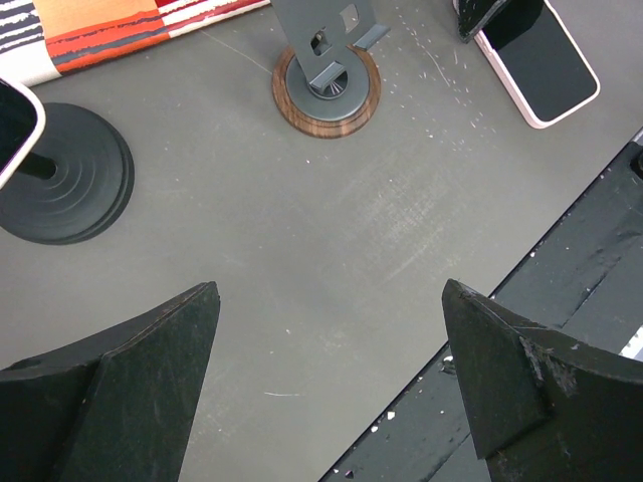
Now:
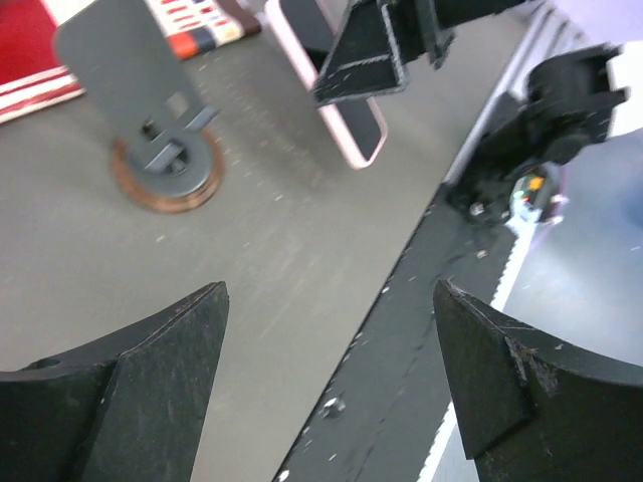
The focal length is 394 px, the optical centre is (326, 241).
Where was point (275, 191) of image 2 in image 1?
[430, 128]
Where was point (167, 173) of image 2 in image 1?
[326, 94]
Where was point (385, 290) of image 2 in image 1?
[531, 255]
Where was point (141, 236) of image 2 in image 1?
[291, 156]
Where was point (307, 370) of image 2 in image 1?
[432, 320]
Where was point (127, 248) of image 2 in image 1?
[277, 166]
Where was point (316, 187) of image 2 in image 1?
[475, 129]
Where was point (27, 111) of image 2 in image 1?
[207, 22]
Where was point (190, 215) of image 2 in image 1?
[340, 142]
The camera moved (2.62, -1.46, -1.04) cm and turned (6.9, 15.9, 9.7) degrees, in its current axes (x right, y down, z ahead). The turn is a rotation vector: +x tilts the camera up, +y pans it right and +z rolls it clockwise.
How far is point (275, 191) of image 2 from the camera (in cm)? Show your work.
Match in image 1: (430, 128)
Lens distortion: small
Without the rotation = (430, 128) rotated by (-6.9, -15.9, -9.7) degrees = (302, 174)
Disparity in x = 302 − 275 = 27 px
Pixels from centre = 302 − 326 = -24 px
Depth = (focal length × move right − pixels from centre × move ahead) ÷ disparity = (394 × 2.62 − (-24) × (-1.04)) ÷ 27 = (1032.28 − 24.96) ÷ 27 = 1007.32 ÷ 27 = 37.3 cm
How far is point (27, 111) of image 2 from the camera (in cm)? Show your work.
Match in image 1: (207, 22)
Lens distortion: small
Without the rotation = (207, 22) rotated by (-6.9, -15.9, -9.7) degrees = (48, 88)
Disparity in y = 88 − 111 = -23 px
Pixels from centre = 88 − 241 = -153 px
Depth = (focal length × move down − pixels from centre × move ahead) ÷ disparity = (394 × (-1.46) − (-153) × (-1.04)) ÷ (-23) = (-575.24 − 159.12) ÷ (-23) = -734.36 ÷ (-23) = 31.9 cm
